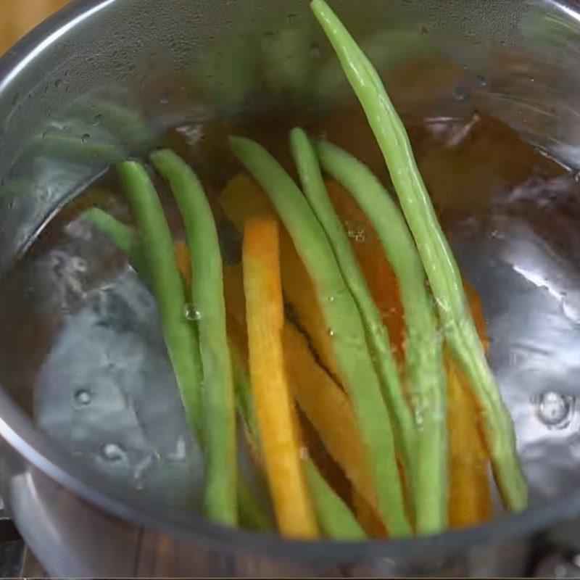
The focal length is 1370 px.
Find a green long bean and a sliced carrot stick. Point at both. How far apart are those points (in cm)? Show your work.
Green long bean: pixel (337, 328), depth ≈ 34.3 cm
Sliced carrot stick: pixel (273, 381), depth ≈ 32.4 cm
Difference in the image plane ≈ 2.0 cm
Depth difference = 34.3 - 32.4 = 1.9 cm
Straight-line distance = √(difference in the image plane² + depth difference²) = √(2.0² + 1.9²) = 2.8 cm
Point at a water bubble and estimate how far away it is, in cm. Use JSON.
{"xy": [554, 409], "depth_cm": 36.1}
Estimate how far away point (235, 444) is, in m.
0.320
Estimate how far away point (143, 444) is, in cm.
34.2
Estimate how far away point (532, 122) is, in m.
0.407
